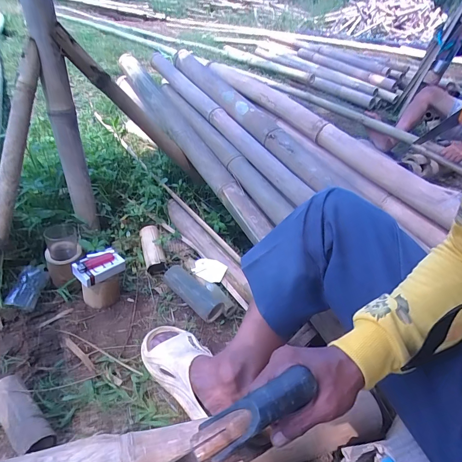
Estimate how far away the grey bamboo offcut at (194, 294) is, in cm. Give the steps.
Endpoints: (169, 268), (219, 317)
Real size ~ 17.6 cm
Apparent size = sqrt((219 - 169)**2 + (317 - 268)**2) = 70 px
Focal length ~ 310 px
Distance = focal length * real size / apparent size = 310 * 17.6 / 70 = 77.9 cm
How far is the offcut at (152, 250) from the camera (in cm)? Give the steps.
Endpoints: (147, 226), (158, 274)
Real size ~ 13.9 cm
Apparent size = sqrt((158 - 147)**2 + (274 - 226)**2) = 49 px
Distance = focal length * real size / apparent size = 310 * 13.9 / 49 = 87.9 cm
